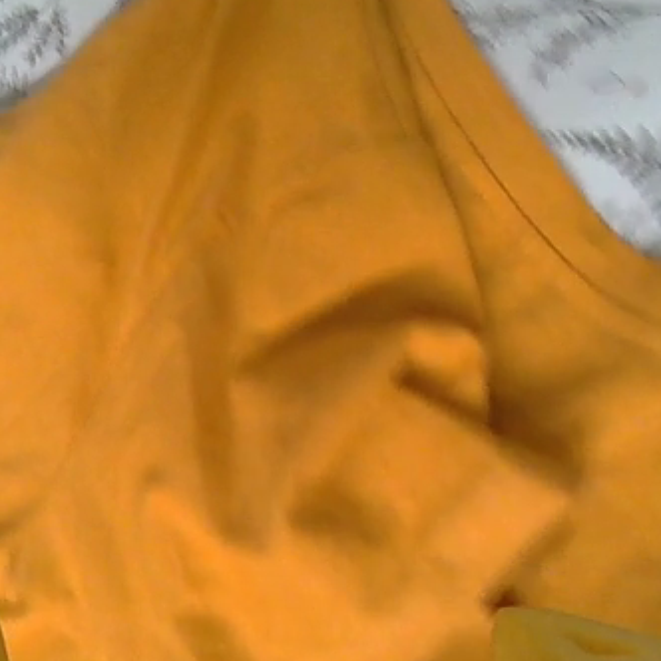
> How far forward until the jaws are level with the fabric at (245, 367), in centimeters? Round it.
About 15 centimeters along the axis.
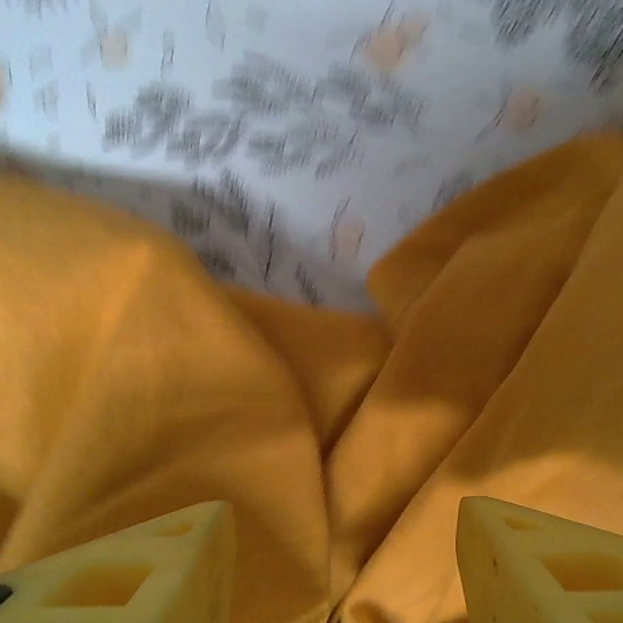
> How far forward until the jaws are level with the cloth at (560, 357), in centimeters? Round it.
About 4 centimeters along the axis.
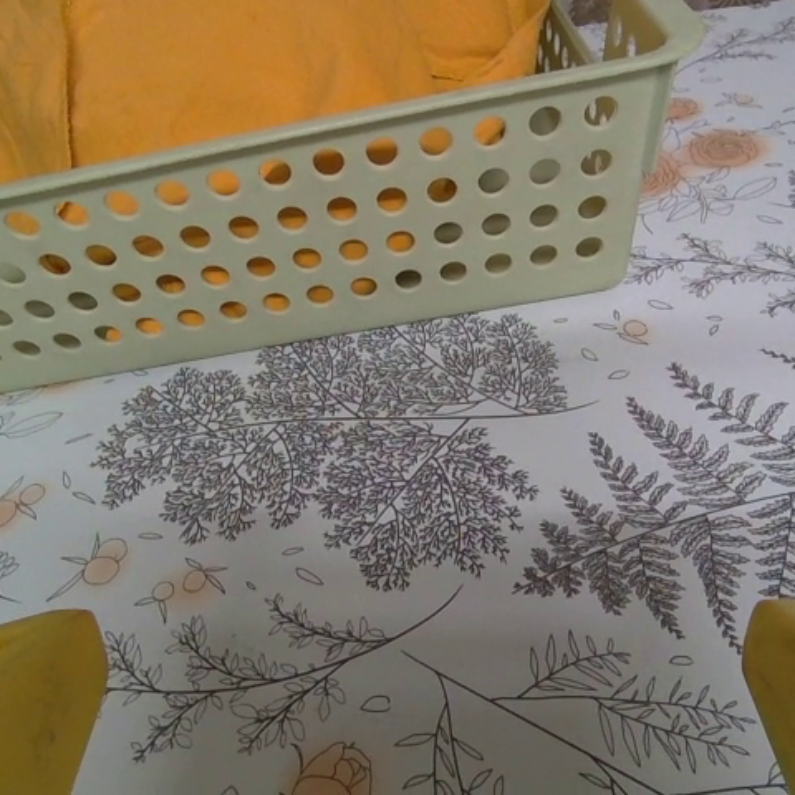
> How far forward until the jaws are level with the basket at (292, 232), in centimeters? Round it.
About 13 centimeters along the axis.
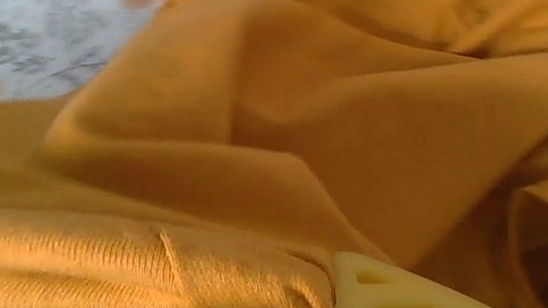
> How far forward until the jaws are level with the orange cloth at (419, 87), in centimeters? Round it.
About 11 centimeters along the axis.
